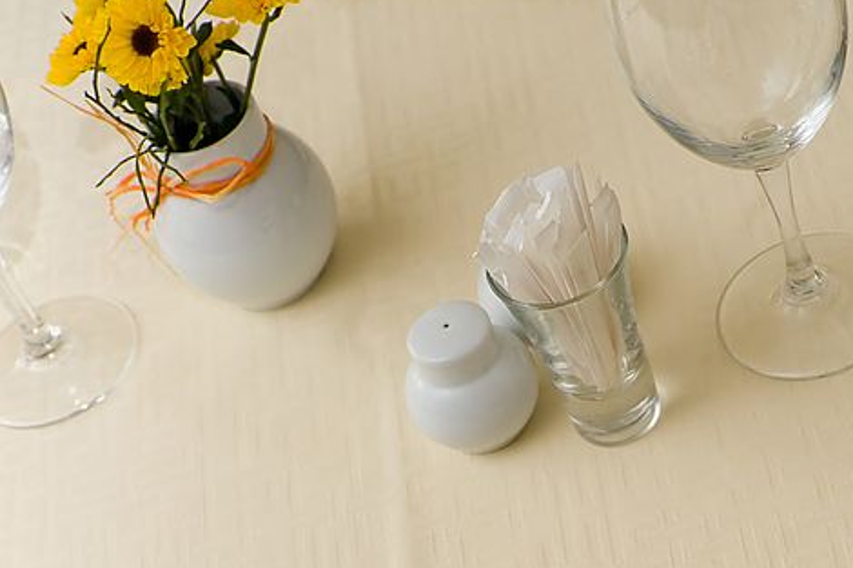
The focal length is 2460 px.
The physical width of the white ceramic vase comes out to 81 millimetres.
